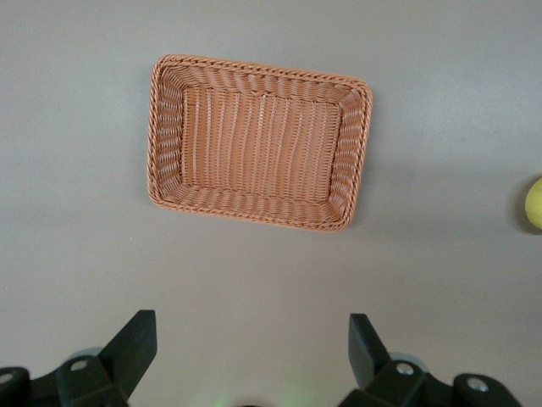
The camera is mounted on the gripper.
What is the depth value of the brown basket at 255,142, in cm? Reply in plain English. Measured from the camera, the brown basket at 255,142 is 56.4 cm away.
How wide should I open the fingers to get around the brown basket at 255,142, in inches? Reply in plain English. From the image, the width of the brown basket at 255,142 is estimated at 9.4 in.
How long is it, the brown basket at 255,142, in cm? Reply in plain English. From one end to the other, the brown basket at 255,142 is roughly 33.9 cm.
